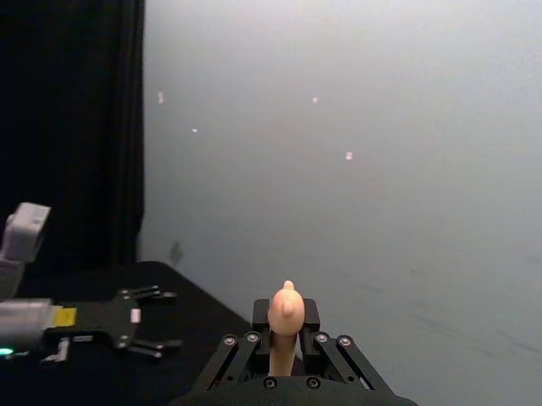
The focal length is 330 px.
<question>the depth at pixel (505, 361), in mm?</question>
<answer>~376 millimeters.</answer>
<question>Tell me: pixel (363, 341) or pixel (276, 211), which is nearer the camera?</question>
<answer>Pixel (363, 341).</answer>
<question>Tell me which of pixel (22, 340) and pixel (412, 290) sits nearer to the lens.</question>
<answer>Pixel (22, 340).</answer>
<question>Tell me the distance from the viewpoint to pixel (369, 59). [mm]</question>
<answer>~472 millimeters.</answer>
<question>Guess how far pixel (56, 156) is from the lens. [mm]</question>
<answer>~858 millimeters.</answer>
